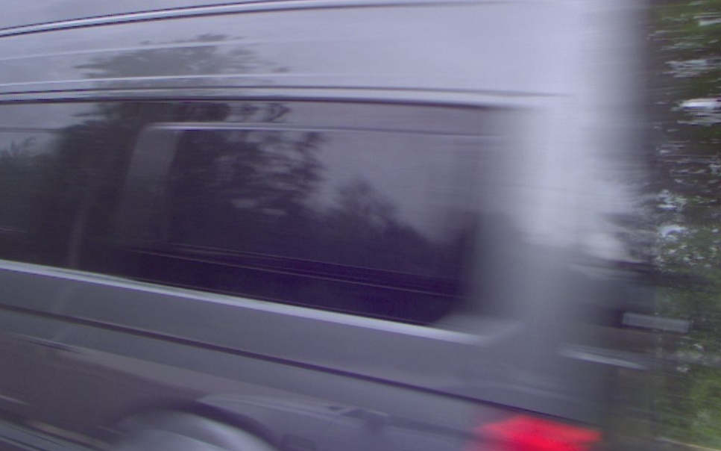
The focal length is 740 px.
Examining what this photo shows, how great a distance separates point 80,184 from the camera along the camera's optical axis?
9.83 feet

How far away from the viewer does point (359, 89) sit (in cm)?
249

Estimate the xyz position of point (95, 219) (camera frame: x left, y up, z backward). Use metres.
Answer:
(1.06, 0.02, -2.97)

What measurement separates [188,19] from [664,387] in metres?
2.41

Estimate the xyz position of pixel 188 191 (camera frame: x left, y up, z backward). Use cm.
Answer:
(62, 11, -265)

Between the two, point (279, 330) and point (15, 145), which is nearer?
point (279, 330)

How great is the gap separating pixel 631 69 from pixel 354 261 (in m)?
1.04

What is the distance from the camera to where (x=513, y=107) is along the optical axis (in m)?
2.21

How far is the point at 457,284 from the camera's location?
2152 millimetres

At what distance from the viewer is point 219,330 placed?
2493 mm

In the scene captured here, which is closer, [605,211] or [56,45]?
[605,211]

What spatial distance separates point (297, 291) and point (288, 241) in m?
0.19

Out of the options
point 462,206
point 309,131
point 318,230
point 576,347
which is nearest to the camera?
point 576,347

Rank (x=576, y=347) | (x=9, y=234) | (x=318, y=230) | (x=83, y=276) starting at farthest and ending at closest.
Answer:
(x=9, y=234) > (x=83, y=276) > (x=318, y=230) > (x=576, y=347)

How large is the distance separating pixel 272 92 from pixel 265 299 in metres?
0.72

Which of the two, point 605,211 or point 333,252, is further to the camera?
point 333,252

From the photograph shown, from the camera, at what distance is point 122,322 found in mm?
2697

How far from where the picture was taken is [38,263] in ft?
9.99

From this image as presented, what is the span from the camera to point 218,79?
2.81 meters

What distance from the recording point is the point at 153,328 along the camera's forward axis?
2.65 m

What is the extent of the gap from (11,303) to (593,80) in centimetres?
245

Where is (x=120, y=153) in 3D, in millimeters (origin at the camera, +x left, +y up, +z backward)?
(947, 270, -2938)

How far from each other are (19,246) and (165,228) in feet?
3.05
